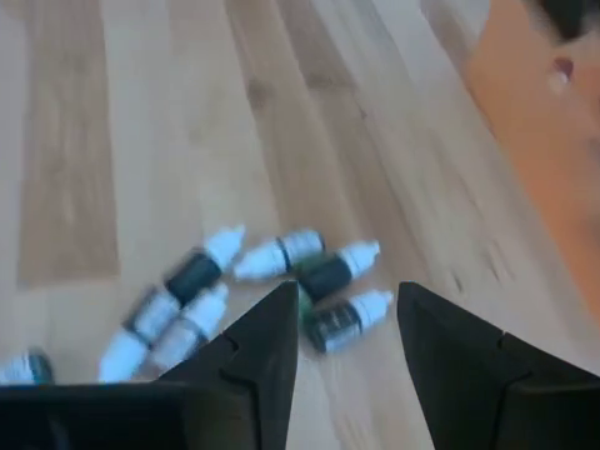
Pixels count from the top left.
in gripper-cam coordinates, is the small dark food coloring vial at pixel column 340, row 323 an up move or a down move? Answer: down
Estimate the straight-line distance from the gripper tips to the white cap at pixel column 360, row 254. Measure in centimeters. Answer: about 11.0 cm
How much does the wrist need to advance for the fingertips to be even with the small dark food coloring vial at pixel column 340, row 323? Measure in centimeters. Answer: about 7.1 cm
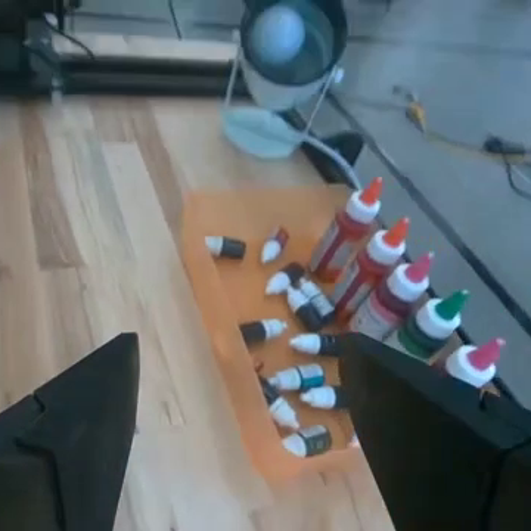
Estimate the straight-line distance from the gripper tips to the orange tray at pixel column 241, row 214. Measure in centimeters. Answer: about 37.1 cm
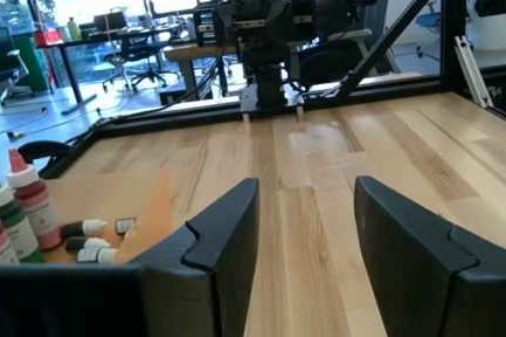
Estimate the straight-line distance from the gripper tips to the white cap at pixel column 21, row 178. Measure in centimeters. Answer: about 39.6 cm
